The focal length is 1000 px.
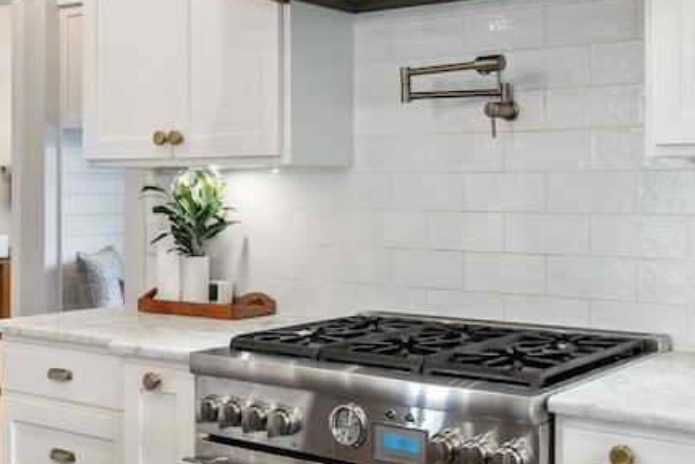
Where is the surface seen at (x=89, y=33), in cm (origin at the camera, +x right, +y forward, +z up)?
(-81, 316, 62)

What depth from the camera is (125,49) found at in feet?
10.0

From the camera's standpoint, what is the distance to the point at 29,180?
561 cm

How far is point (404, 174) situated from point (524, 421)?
116 cm

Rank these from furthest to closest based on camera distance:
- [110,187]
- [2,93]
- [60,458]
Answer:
[2,93] > [110,187] > [60,458]

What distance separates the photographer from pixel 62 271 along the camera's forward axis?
564 centimetres

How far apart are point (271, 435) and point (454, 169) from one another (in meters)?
0.95

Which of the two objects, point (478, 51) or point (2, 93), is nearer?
point (478, 51)

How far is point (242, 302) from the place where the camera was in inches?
124

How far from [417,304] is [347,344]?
583 mm

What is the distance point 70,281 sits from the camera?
567 cm

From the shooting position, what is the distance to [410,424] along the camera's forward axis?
2032mm

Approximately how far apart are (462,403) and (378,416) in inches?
8.3

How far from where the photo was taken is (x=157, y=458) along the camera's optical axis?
2571mm

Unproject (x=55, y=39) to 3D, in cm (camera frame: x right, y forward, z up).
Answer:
(-159, 550, 105)

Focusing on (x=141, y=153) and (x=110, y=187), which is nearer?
(x=141, y=153)

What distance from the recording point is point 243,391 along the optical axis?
2348 mm

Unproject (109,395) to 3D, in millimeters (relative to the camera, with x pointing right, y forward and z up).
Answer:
(-639, 2726, -437)

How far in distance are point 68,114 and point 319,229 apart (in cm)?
288

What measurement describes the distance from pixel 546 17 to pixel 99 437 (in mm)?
1642

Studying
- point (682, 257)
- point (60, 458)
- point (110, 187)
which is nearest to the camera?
point (682, 257)

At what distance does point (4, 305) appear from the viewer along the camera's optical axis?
7.71 metres

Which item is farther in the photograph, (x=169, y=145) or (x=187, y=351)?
(x=169, y=145)
